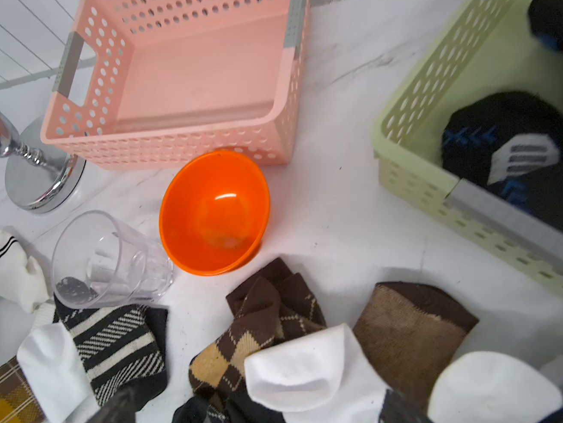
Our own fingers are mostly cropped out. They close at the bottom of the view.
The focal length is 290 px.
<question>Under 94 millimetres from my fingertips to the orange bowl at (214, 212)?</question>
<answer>no</answer>
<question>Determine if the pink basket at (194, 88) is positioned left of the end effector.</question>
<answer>yes</answer>
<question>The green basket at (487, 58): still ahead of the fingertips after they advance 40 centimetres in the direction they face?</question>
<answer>no</answer>
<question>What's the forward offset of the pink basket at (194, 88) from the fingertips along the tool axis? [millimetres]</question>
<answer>Something like 361 millimetres.</answer>
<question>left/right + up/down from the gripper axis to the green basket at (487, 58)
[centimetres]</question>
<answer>Go 20.7 centimetres to the right and 11.3 centimetres up.</answer>
